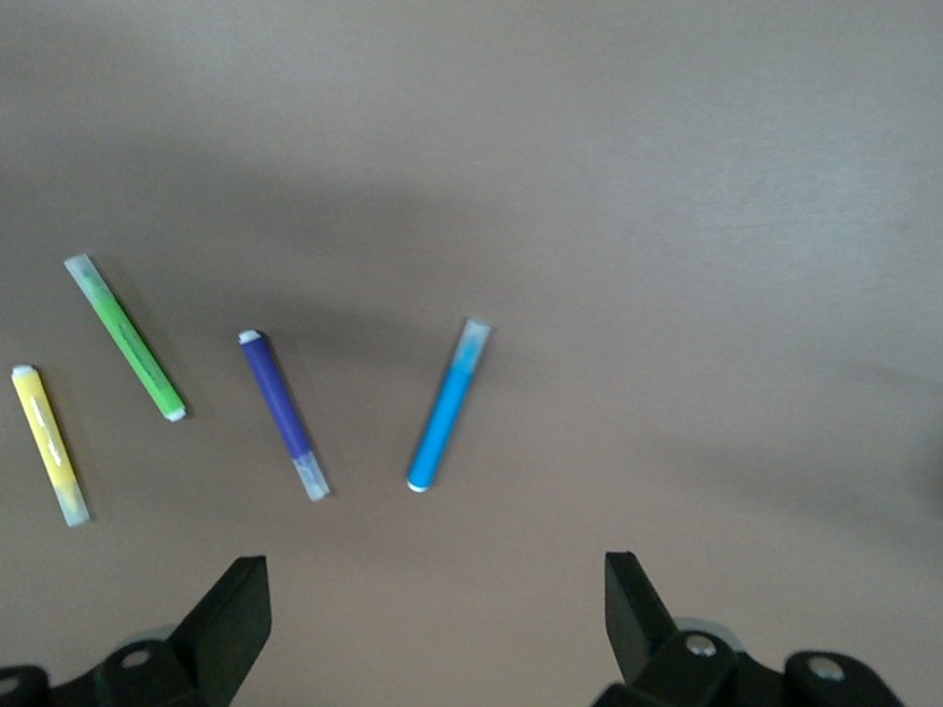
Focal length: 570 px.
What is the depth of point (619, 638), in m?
0.13
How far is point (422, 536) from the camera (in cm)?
43.5
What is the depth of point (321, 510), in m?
0.44
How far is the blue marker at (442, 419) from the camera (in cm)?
41.1
